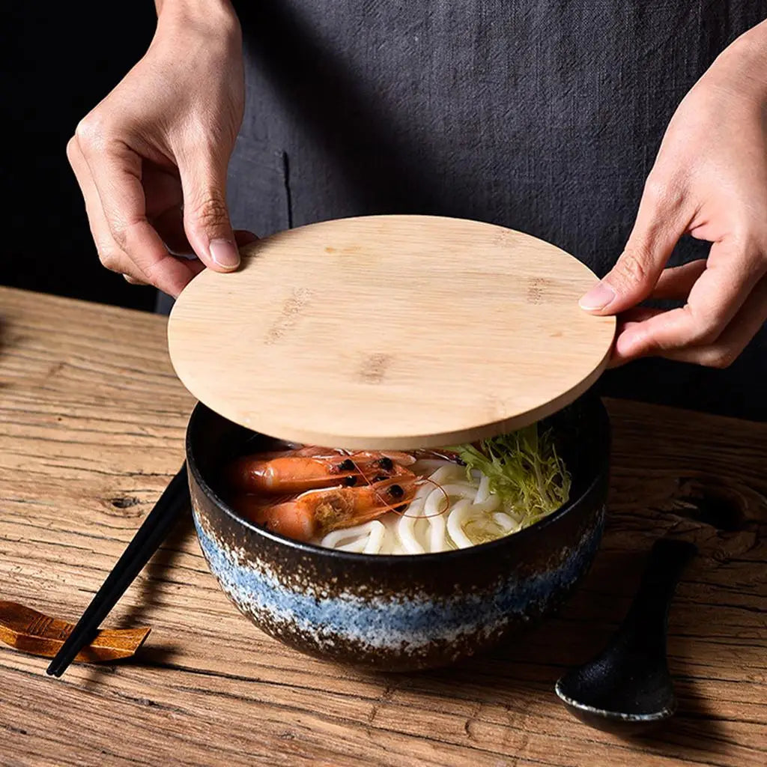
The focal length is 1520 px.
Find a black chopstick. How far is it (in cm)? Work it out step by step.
Position in the image: (125, 570)
Endpoints: (53, 675), (185, 462)
Size in pixels = sqrt((185 - 53)^2 + (675 - 462)^2) = 251 px
Real size ≈ 11.3 cm
Distance = focal length * real size / size in pixels = 1520 * 11.3 / 251 = 68.4 cm
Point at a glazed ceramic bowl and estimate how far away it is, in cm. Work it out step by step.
Position in the image: (401, 585)
Endpoints: (211, 570), (592, 557)
Size in pixels = sqrt((592 - 211)^2 + (570 - 557)^2) = 381 px
Real size ≈ 15.0 cm
Distance = focal length * real size / size in pixels = 1520 * 15.0 / 381 = 59.8 cm
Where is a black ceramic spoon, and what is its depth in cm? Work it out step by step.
Position in the image: (634, 655)
Endpoints: (601, 729), (681, 541)
Size in pixels = sqrt((681 - 601)^2 + (729 - 541)^2) = 204 px
Real size ≈ 8.3 cm
Distance = focal length * real size / size in pixels = 1520 * 8.3 / 204 = 61.8 cm
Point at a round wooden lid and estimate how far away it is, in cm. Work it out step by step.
Position in the image: (389, 332)
Endpoints: (168, 338), (613, 326)
Size in pixels = sqrt((613 - 168)^2 + (338 - 326)^2) = 445 px
Real size ≈ 18.0 cm
Distance = focal length * real size / size in pixels = 1520 * 18.0 / 445 = 61.5 cm
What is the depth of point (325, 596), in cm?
58.7
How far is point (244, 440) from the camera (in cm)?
70.9
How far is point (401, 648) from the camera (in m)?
0.598
